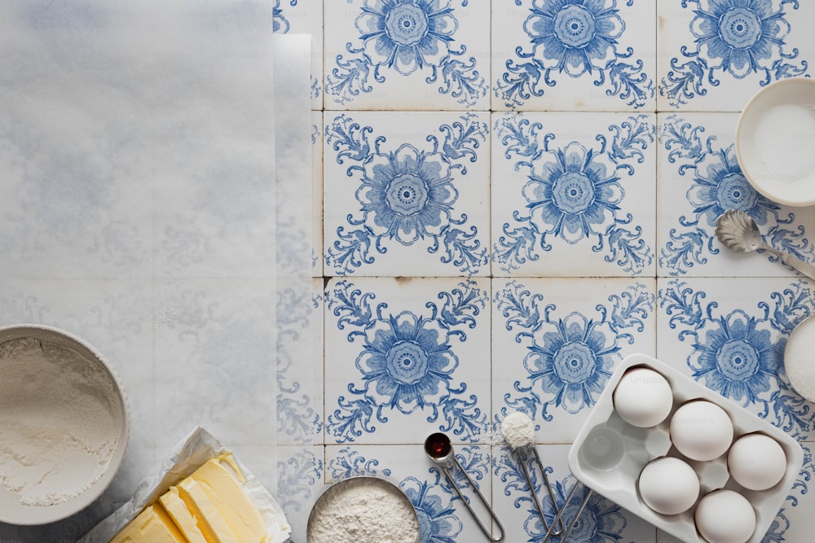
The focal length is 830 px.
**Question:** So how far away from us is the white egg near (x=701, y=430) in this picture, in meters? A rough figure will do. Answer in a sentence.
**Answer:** Measured from the camera, the white egg near (x=701, y=430) is 0.59 meters away.

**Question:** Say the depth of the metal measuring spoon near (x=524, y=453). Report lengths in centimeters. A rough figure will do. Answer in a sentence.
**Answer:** The camera sees the metal measuring spoon near (x=524, y=453) at a depth of 64 centimeters.

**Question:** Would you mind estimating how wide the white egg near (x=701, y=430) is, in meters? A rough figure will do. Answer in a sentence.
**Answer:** To grasp the white egg near (x=701, y=430), the gripper must open about 0.04 meters.

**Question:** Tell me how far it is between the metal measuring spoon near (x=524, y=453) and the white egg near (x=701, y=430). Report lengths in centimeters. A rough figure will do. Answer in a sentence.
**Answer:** Measured in 3D, the distance from the metal measuring spoon near (x=524, y=453) to the white egg near (x=701, y=430) is 13 centimeters.

